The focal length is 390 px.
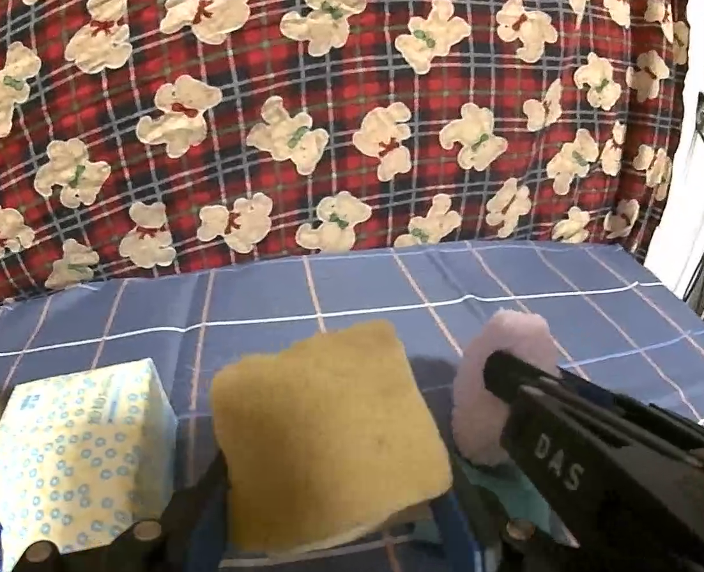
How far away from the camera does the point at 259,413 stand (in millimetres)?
98

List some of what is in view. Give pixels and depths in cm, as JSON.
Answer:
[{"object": "blue checked cloth", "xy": [570, 295], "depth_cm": 34.3}, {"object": "tissue box", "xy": [71, 468], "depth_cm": 10.8}, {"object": "yellow sponge", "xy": [327, 439], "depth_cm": 9.3}]

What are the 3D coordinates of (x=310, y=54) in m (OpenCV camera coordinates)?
(-0.032, -0.201, 0.291)

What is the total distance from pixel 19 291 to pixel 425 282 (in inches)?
16.41

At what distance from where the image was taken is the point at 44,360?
0.787 feet

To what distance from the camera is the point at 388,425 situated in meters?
0.096

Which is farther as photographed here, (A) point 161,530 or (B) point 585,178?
(B) point 585,178

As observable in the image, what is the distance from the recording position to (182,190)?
1.057ft

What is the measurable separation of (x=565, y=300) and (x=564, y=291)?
0.82 inches

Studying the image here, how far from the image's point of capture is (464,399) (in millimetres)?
179

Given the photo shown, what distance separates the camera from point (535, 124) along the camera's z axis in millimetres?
364

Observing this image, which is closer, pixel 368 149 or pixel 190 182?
pixel 190 182

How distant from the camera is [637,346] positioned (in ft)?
0.906

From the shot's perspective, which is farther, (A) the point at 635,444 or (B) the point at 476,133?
(B) the point at 476,133

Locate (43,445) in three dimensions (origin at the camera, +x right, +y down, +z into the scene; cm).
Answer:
(-13.0, 6.0, 11.5)

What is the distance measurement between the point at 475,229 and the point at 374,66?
20.9 cm

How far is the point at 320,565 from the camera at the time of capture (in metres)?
0.132

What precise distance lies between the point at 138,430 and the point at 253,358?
0.072 meters
